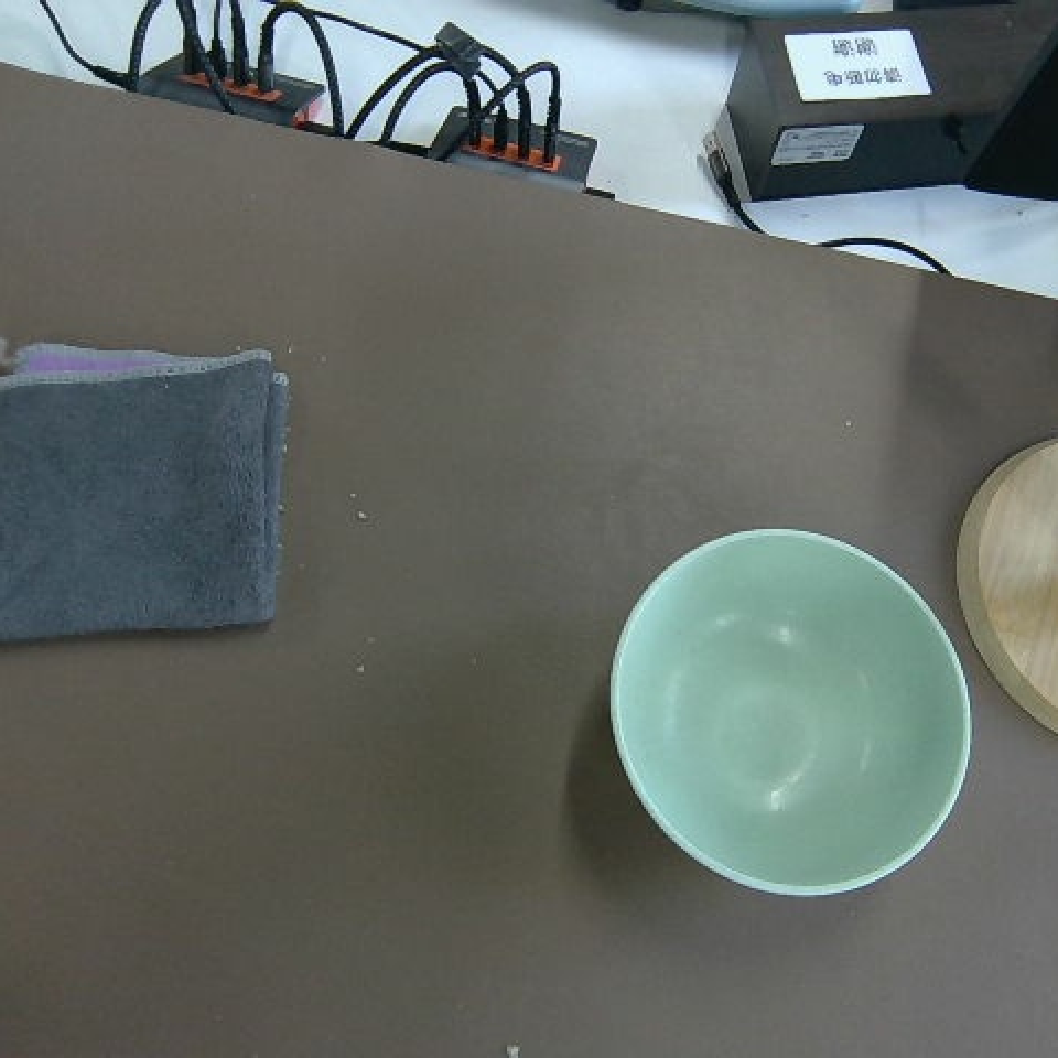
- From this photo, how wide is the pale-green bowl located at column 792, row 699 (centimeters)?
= 13.4
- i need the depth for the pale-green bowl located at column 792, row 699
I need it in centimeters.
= 41.9
